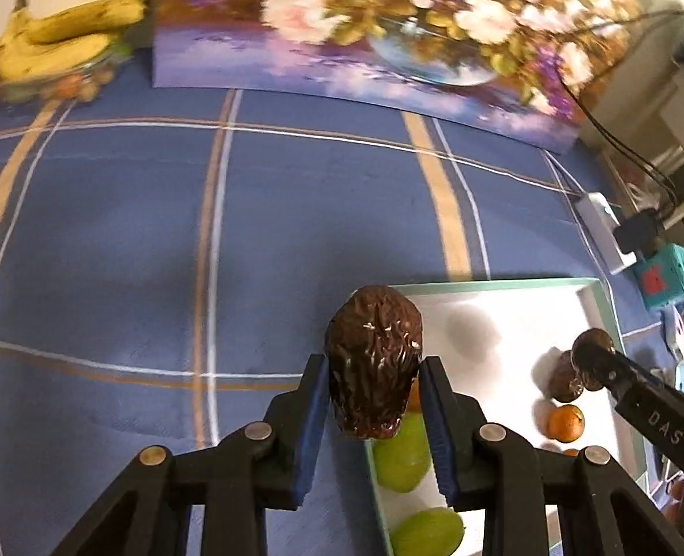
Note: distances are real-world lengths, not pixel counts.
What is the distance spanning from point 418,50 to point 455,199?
0.175 m

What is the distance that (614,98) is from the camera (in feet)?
1.434

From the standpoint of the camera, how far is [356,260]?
10.89 inches

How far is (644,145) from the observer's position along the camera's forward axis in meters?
0.464

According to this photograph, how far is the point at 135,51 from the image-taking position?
1.063 feet

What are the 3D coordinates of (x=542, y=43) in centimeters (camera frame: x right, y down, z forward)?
(24.1, -28.9, 31.2)

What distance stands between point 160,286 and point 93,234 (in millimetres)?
76

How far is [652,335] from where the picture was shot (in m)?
0.353

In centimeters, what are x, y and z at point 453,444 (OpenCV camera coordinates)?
(2.5, 3.8, 7.1)

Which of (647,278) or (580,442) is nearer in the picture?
(580,442)

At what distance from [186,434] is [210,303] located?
0.090 m

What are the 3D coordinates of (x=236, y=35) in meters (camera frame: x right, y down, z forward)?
(-0.112, -0.242, 0.285)

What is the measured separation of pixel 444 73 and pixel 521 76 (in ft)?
0.355

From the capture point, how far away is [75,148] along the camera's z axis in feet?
0.821

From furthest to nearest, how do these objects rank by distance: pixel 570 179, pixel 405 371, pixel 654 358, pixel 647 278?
1. pixel 570 179
2. pixel 647 278
3. pixel 654 358
4. pixel 405 371

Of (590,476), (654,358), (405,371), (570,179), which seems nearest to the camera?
(590,476)

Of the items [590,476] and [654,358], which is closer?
[590,476]

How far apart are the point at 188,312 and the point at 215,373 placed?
0.149ft

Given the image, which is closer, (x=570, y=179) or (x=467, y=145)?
(x=467, y=145)

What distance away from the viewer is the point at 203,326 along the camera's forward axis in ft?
0.741

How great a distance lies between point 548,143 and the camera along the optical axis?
1.452 ft

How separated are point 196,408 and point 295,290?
4.27 inches

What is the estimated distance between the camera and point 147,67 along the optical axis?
1.052ft
